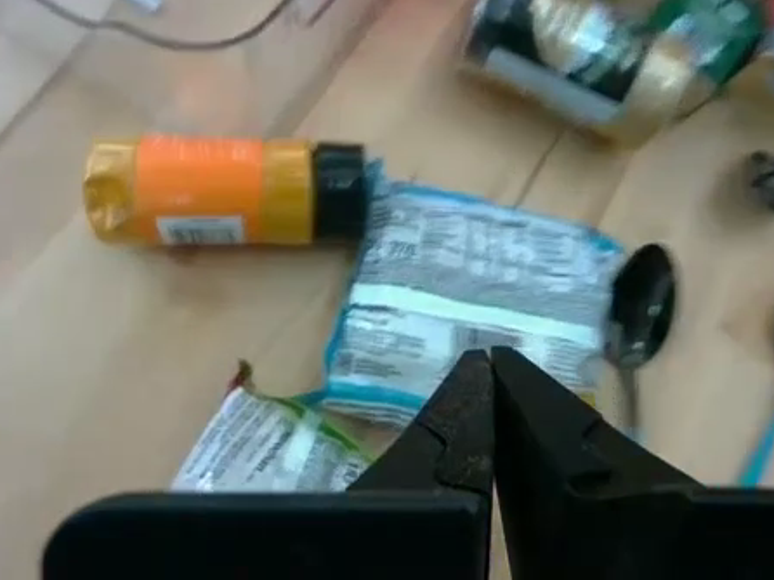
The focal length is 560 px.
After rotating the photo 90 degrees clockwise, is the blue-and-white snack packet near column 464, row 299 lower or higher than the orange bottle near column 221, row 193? lower
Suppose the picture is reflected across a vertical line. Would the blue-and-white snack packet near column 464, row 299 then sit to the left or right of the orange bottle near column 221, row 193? left
